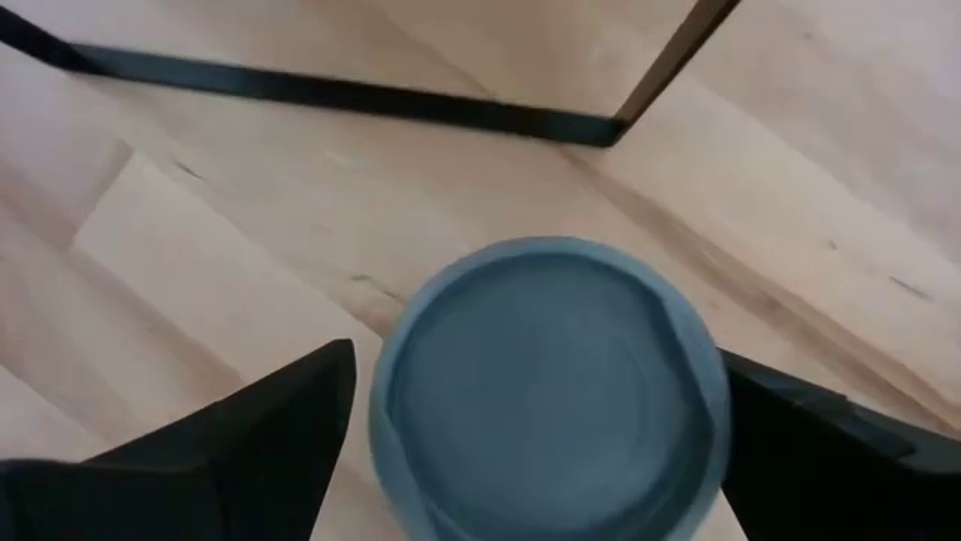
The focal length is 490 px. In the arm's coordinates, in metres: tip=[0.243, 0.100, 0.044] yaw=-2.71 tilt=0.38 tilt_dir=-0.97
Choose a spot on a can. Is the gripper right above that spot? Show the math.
Can: at (548, 382)
Spot straight below the gripper: (523, 356)
Offset right in the image ≈ 0.005 m
Offset up in the image ≈ -0.002 m
Image right, in the arm's axes = (cos(yaw), sin(yaw)) = (cos(-2.71), sin(-2.71)) = (-0.908, -0.418)
Image up, in the arm's axes = (-sin(yaw), cos(yaw)) = (0.418, -0.908)
Move = offset right × image right + offset up × image up = 0.005 × (-0.908, -0.418) + (-0.002) × (0.418, -0.908) = (-0.005, 0.000) m
Target = tip + move = (0.243, 0.100) + (-0.005, 0.000) = (0.238, 0.100) m
Length of the move = √((-0.005)² + 0.000²) = 0.005 m
Lined up (within 0.02 m)? 0.005 < 0.02, so yes
